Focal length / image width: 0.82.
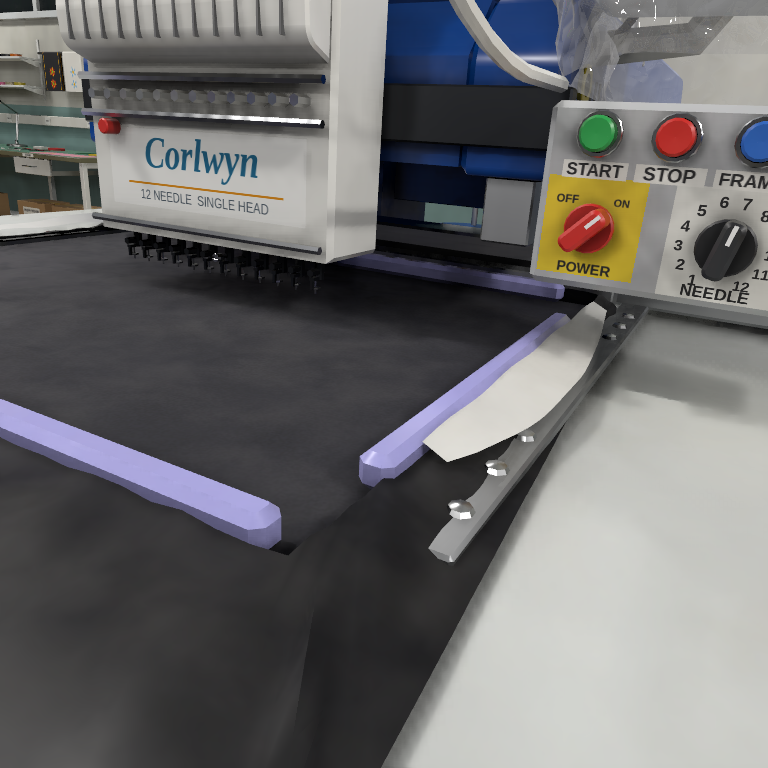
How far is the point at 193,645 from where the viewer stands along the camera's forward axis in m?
0.162

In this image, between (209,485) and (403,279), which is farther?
(403,279)

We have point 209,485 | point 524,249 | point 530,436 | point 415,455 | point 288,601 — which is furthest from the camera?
point 524,249

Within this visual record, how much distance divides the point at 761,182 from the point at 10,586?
1.211 feet

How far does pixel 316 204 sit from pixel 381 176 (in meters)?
0.636

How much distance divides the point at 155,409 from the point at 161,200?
0.872ft

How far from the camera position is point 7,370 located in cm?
35.9

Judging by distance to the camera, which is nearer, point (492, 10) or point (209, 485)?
point (209, 485)

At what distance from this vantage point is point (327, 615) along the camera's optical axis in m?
0.178

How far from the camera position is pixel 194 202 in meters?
0.505

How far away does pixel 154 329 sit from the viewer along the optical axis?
44.7 cm

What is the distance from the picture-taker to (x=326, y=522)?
9.33 inches

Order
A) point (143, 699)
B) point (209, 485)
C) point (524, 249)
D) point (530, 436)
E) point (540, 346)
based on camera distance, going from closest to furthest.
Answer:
point (143, 699)
point (209, 485)
point (530, 436)
point (540, 346)
point (524, 249)

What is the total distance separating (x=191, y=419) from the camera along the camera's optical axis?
0.313 m

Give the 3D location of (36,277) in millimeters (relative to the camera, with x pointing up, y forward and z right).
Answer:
(95, 571, -310)

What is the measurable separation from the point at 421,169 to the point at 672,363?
0.696 metres

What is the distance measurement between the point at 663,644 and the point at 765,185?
24.6cm

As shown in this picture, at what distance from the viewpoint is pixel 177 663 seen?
6.18 inches

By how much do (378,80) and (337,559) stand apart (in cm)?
37.8

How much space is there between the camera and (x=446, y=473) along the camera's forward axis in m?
0.262

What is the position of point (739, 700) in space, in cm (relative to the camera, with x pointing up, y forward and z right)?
(-8.9, 18.0, 10.0)

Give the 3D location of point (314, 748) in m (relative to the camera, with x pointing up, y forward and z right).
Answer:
(-0.083, 0.145, -0.016)

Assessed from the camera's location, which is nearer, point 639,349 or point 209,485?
point 209,485
